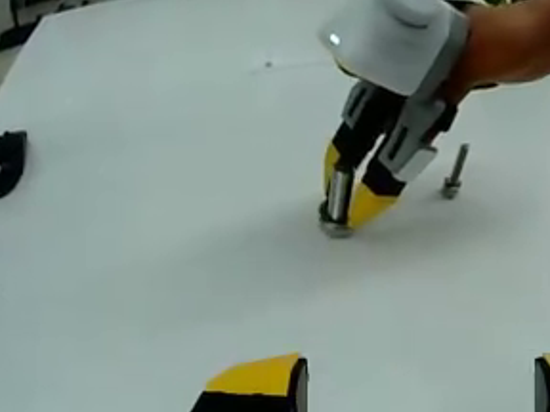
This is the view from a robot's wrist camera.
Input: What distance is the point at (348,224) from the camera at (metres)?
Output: 0.335
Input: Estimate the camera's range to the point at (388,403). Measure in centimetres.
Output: 23.3
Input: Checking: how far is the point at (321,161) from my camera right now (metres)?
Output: 0.421
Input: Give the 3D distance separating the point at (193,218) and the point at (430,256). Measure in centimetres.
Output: 21.0
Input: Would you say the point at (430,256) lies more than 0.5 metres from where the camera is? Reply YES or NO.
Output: NO.
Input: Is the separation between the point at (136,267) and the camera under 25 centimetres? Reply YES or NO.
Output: NO.
